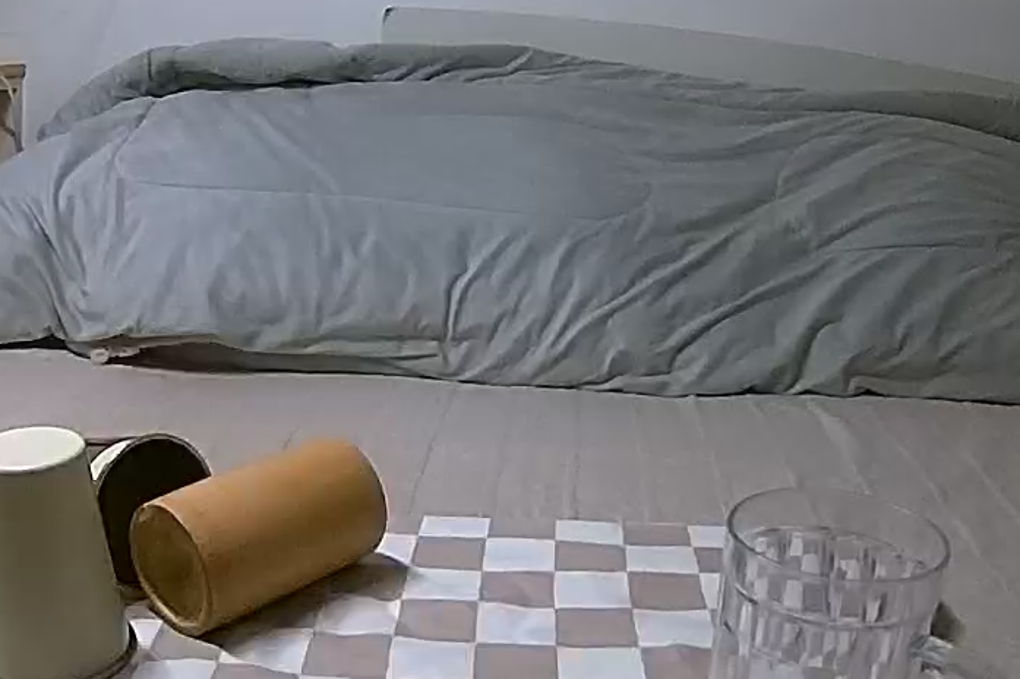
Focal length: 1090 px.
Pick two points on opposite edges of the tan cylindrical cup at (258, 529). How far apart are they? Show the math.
Physical size ≈ 6.5 cm
Edge pixels: (231, 471), (288, 593)
Size in the image = sqrt((288 - 231)^2 + (593 - 471)^2) = 135 px
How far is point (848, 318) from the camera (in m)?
1.213
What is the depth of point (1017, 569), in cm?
80.9
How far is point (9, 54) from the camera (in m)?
1.332
